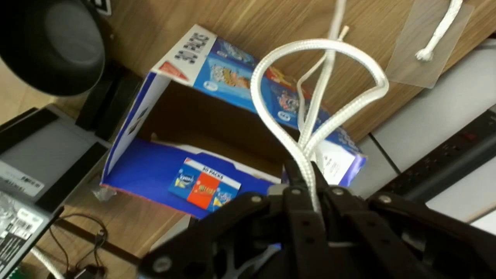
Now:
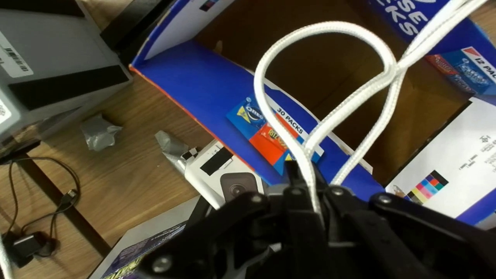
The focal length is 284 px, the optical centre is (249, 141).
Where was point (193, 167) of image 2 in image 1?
hidden
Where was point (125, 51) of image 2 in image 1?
[98, 129]
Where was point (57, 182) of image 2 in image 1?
[87, 228]
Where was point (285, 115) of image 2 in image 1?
[208, 170]
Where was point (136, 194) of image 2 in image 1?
[147, 220]
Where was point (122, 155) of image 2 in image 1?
[126, 197]
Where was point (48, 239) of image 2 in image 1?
[97, 268]
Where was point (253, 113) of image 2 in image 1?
[186, 179]
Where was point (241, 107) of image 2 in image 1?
[177, 178]
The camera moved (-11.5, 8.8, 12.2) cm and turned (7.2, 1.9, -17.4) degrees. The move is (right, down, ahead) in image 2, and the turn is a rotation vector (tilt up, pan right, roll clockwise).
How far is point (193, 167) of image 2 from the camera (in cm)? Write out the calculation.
Same point in image 1: hidden, so can't triangulate
Depth ≈ 42.3 cm
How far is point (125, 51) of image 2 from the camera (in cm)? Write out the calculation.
Same point in image 1: (98, 129)
Lens distortion: small
With the camera's turn undone = (98, 129) rotated by (-7.2, -1.9, 17.4) degrees = (92, 118)
Parallax in y = 118 - 51 = 67 px
Pixels from centre = 118 - 141 = -23 px
Depth = (focal length × move down - pixels from centre × move ahead) / parallax = (284 × 8.8 - (-23) × 12.2) / 67 = (2499.2 - (-280.6)) / 67 = 2779.8 / 67 = 41.5 cm
